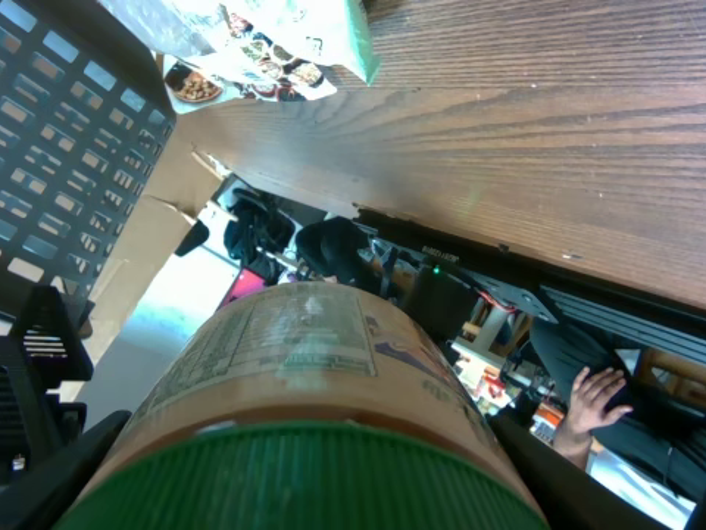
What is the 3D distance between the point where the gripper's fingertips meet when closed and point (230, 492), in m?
0.04

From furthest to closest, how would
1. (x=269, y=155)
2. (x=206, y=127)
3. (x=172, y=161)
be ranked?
1. (x=172, y=161)
2. (x=206, y=127)
3. (x=269, y=155)

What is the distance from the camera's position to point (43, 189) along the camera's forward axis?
402 millimetres

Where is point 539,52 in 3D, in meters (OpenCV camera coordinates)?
(0.069, -0.080, 0.182)

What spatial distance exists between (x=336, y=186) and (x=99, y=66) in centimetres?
25.7

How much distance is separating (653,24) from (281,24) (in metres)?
0.13

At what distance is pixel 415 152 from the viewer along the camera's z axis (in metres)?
0.33

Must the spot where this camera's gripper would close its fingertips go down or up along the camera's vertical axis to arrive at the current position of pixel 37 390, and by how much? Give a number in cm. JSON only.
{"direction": "down", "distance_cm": 3.0}

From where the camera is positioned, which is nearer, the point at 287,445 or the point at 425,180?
the point at 287,445

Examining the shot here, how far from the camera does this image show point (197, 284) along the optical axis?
3286 millimetres

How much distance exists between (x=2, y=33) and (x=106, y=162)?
0.412 feet

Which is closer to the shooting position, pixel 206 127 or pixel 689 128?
pixel 689 128

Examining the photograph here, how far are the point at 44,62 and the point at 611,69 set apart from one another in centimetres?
41.9

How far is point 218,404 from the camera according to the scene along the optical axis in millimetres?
73

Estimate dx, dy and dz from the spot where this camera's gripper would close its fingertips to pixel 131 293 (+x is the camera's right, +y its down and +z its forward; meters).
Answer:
(-0.382, 0.016, 0.717)

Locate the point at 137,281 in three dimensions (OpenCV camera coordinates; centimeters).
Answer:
(-37.9, 3.0, 81.5)

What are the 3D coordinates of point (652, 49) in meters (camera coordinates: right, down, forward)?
(0.094, -0.068, 0.155)

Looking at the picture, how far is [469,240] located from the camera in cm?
44.4

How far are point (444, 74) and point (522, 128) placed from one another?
46 mm

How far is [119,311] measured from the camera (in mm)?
800

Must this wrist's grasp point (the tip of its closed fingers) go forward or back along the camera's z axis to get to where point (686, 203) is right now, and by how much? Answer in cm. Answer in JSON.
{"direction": "forward", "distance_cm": 12.5}

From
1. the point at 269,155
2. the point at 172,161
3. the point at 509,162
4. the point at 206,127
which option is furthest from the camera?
the point at 172,161

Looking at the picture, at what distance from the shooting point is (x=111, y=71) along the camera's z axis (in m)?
0.42

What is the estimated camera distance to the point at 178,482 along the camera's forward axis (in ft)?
0.20

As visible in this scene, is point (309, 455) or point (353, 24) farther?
point (353, 24)

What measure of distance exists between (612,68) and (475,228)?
0.784 ft

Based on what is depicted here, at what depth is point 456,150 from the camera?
0.29 m
